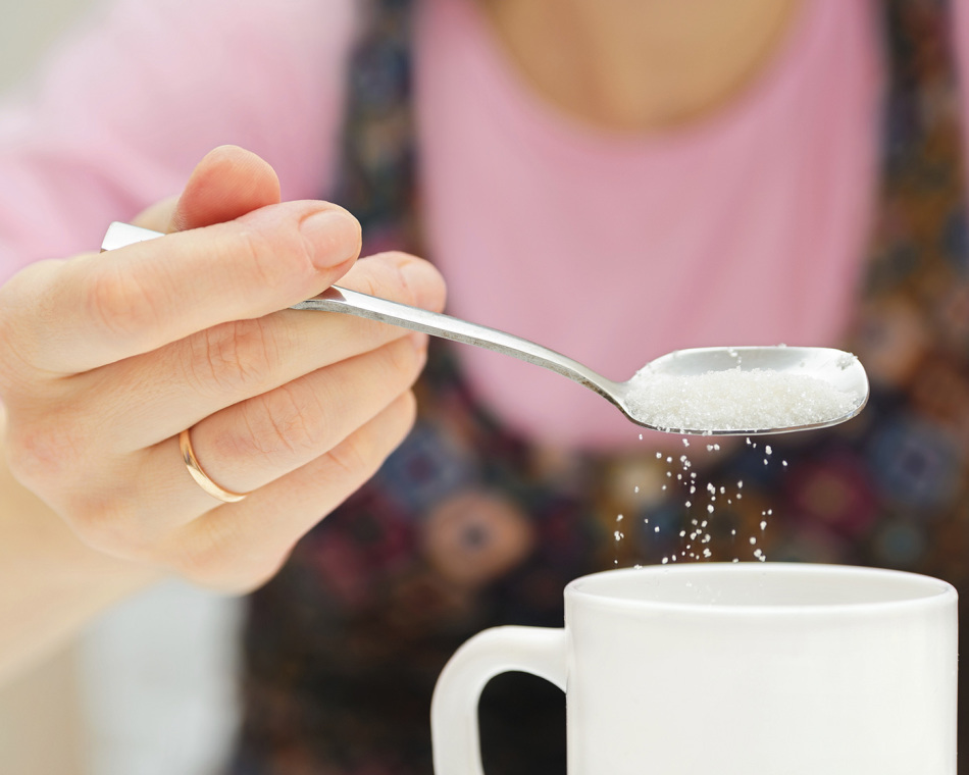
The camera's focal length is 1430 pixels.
(1) What distance separates the metal spoon at (621, 395) from the camera? Report lengths in centimeters.
Solution: Approx. 30.0 cm.
(2) The spoon handle at (415, 320) — depth? Report lengths in centimeters.
Solution: Approx. 25.7 cm.
(3) ok so the point at (43, 568) and the point at (28, 456), which one is further away from the camera in this shot
Solution: The point at (43, 568).
(4) What's the spatial distance between the point at (43, 568) and the spoon handle at (415, 320)? Report lengths in centimeters.
Solution: Approx. 13.8 cm.
(5) Report the depth value at the point at (17, 430). Report lengths in centimeters.
Solution: Approx. 27.5 cm.
